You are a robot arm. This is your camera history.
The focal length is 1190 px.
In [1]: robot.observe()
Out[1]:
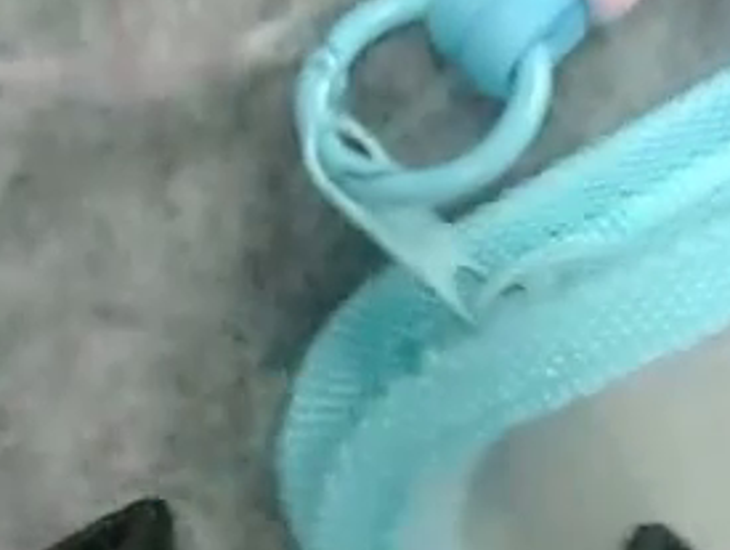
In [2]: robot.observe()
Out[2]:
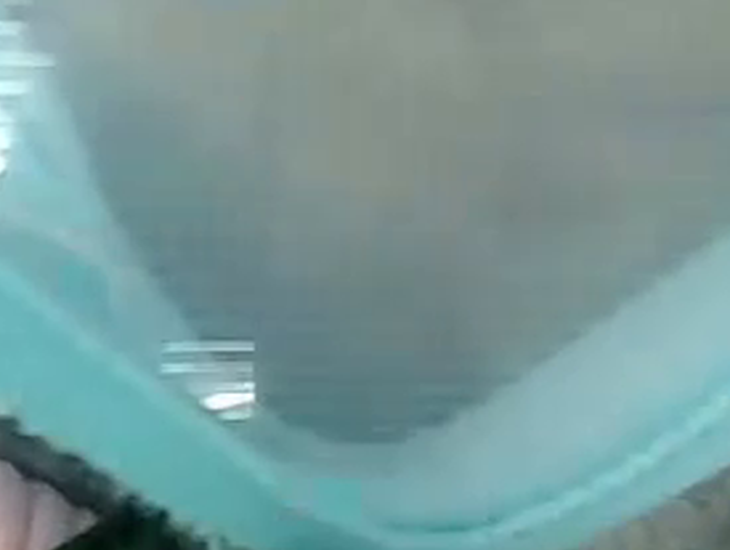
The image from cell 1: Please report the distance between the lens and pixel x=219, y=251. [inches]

~4.5 inches.

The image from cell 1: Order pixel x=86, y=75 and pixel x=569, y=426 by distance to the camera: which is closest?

Pixel x=86, y=75.

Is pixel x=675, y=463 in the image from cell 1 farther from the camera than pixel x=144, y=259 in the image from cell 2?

Yes.

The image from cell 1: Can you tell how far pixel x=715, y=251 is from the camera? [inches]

~4.7 inches.

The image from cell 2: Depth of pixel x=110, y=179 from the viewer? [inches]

~4.3 inches.

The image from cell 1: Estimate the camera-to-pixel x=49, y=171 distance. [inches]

~4.2 inches.

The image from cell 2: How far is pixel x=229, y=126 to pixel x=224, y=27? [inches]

~0.3 inches.

